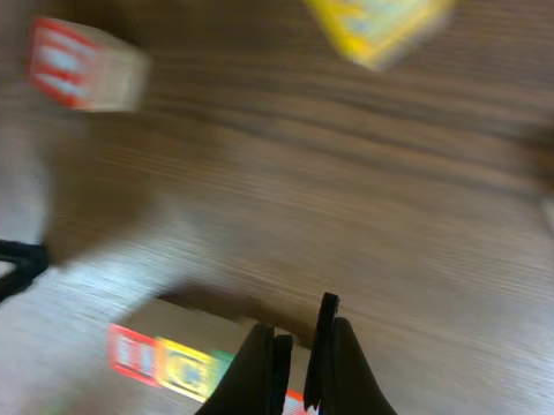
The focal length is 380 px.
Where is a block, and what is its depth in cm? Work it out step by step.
Location: (88, 70)
Opposite edges: (76, 108), (95, 28)
Apparent size = √((95 − 76)² + (108 − 28)²) = 82 px
Physical size ≈ 3.6 cm
Distance = focal length × physical size ÷ apparent size = 380 × 3.6 ÷ 82 = 16.7 cm
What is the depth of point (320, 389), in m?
0.079
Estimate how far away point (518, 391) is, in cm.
15.9
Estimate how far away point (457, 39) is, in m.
0.133
